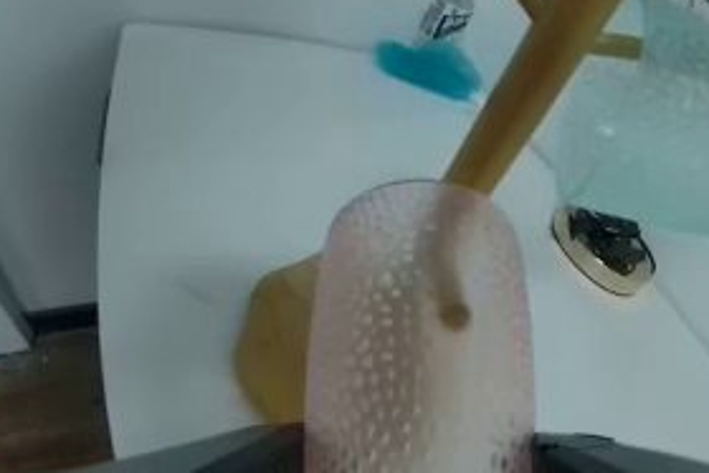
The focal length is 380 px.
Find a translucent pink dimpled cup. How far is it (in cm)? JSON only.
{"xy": [421, 393], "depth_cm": 7.9}
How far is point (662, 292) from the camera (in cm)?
48.4
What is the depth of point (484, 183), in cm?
14.3
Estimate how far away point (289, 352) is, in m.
0.21
